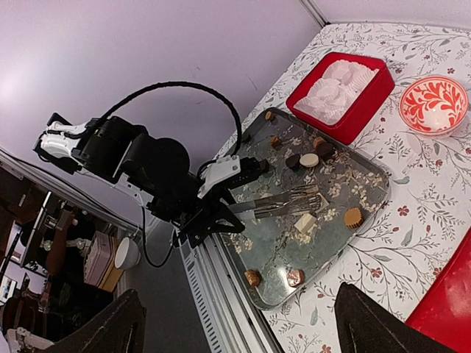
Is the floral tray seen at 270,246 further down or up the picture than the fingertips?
up

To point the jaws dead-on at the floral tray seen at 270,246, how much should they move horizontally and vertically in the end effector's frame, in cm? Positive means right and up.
6.1, -22.0

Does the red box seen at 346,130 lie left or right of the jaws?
right

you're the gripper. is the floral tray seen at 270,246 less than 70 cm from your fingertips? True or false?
true

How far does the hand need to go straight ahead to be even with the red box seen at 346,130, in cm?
34.7

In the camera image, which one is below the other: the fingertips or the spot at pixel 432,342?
the spot at pixel 432,342

